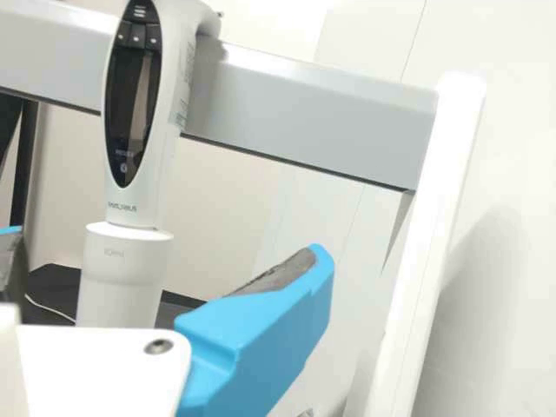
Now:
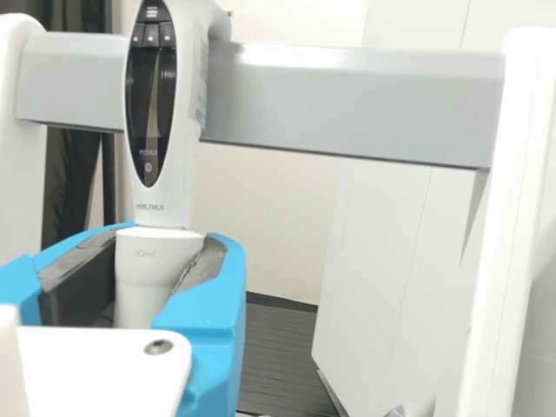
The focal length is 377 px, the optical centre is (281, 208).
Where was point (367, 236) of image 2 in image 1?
[298, 245]
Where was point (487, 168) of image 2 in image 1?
[413, 191]
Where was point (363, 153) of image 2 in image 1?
[308, 162]
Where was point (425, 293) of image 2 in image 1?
[345, 302]
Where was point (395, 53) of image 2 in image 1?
[347, 75]
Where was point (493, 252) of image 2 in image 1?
[411, 266]
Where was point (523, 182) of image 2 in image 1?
[441, 207]
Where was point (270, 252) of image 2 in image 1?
[198, 253]
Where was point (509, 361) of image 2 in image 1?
[414, 365]
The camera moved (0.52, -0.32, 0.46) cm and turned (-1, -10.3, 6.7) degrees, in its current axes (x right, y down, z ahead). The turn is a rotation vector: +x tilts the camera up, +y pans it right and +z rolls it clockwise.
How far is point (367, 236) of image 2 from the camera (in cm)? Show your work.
In image 1: (298, 245)
Lens distortion: small
Without the rotation = (298, 245) rotated by (1, 10.3, -6.7) degrees = (371, 233)
Shift in x = 371 - 367 = 4 px, too small to triangulate
Depth ≈ 39.0 cm
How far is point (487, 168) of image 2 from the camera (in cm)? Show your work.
In image 1: (413, 191)
Lens distortion: small
Without the rotation = (413, 191) rotated by (1, 10.3, -6.7) degrees = (492, 162)
Shift in y = 162 - 168 = -6 px, too small to triangulate
Depth ≈ 16.5 cm
